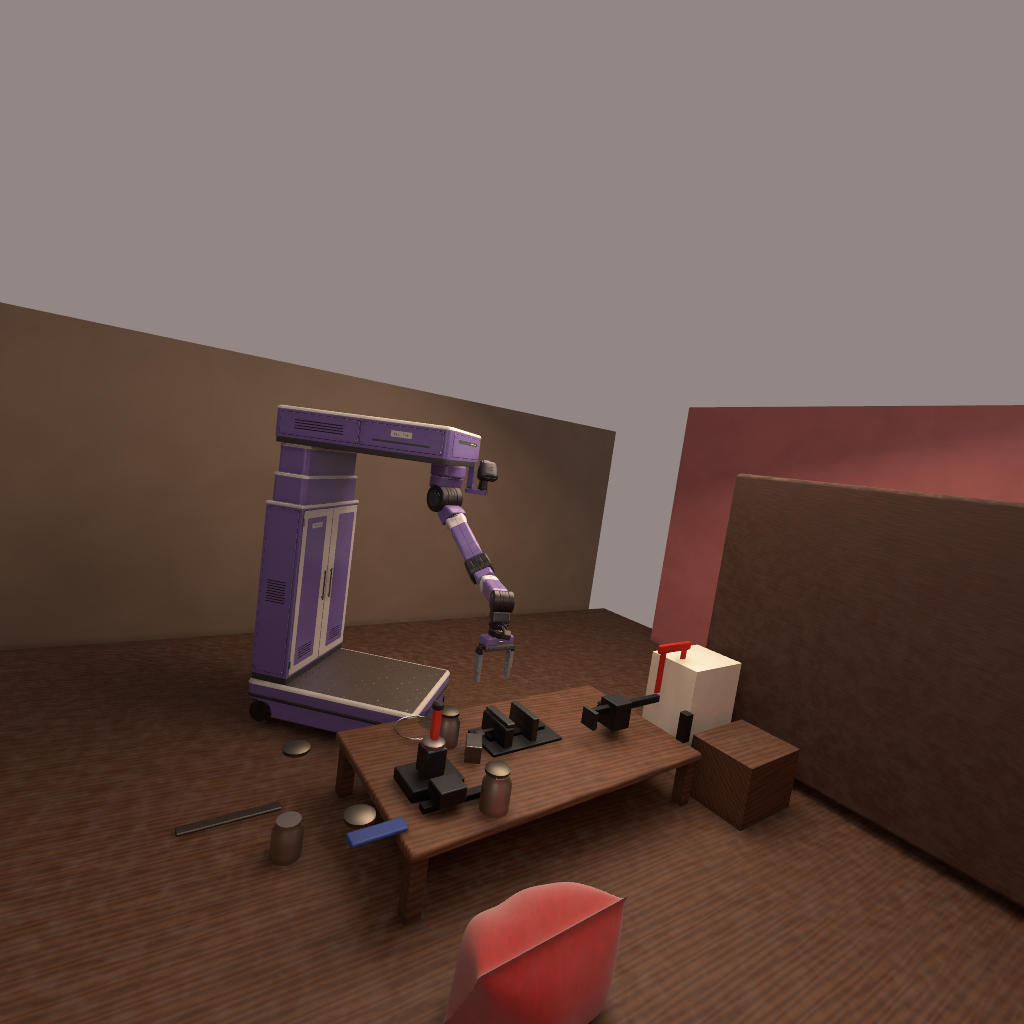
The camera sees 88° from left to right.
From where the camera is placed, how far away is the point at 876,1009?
1341 millimetres

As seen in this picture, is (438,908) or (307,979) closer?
(307,979)

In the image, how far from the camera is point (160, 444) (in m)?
2.812

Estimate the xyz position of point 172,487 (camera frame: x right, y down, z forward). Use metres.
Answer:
(-1.857, -0.134, 2.873)

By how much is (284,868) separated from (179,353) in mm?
2526

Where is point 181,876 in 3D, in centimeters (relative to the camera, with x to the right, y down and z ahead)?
(-91.1, 100.5, 144.8)

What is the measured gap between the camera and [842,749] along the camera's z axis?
214.1 centimetres

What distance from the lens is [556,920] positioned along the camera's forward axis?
120.2cm

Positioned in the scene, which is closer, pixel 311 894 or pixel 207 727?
pixel 311 894

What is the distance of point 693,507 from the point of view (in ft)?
12.917

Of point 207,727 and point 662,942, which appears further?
point 207,727

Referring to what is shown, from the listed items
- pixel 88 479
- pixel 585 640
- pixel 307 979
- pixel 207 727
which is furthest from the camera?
pixel 585 640

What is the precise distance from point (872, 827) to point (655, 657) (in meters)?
1.037

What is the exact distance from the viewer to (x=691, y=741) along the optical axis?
2288mm

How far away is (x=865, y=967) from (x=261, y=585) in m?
2.362

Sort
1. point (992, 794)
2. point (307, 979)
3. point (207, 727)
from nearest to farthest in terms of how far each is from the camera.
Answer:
point (307, 979), point (992, 794), point (207, 727)

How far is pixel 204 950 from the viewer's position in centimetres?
125.5

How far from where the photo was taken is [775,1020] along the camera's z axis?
4.188 feet

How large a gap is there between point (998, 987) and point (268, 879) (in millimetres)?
2052

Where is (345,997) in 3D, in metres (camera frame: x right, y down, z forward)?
(-0.378, 1.103, 1.193)

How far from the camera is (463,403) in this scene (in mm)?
3808

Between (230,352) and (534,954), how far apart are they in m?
3.042

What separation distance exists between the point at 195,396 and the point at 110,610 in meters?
1.229
